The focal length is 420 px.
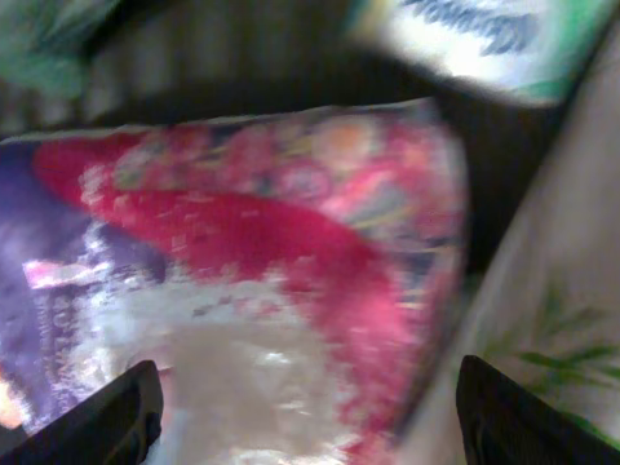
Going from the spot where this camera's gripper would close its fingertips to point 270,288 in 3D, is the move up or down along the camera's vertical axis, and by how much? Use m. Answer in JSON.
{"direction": "up", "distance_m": 0.022}

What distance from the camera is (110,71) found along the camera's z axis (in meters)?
0.13

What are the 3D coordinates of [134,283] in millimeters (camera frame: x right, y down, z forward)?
(-38, 11, 92)

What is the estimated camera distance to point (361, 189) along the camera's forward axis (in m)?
0.09

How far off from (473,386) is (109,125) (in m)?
0.13

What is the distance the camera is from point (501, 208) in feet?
0.38

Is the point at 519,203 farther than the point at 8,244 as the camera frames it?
Yes

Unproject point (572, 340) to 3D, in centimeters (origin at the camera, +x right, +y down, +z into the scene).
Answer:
(5.4, 2.2, 8.6)

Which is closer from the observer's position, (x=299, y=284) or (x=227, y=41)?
(x=299, y=284)

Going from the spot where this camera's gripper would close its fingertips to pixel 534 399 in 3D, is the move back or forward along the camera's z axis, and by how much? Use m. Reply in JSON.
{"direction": "back", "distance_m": 0.024}

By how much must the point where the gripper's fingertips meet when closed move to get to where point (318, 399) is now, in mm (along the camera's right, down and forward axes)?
(2, 6, 3)

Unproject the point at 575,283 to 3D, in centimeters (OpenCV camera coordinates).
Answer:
(5.7, 1.1, 8.9)

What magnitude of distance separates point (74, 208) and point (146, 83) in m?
0.06

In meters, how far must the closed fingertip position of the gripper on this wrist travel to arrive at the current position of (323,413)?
0.01

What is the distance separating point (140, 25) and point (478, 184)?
11.0 centimetres

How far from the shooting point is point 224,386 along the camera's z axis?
9.8cm

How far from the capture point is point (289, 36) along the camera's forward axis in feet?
0.40

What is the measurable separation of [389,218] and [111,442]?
0.07 meters

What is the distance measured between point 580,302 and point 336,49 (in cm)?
9.1

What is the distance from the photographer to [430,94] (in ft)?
0.40

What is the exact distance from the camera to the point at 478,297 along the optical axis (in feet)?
0.35

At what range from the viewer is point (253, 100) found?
0.13 m

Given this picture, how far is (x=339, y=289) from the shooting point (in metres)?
0.09

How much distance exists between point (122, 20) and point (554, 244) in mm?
134

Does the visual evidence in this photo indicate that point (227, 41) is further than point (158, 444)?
Yes
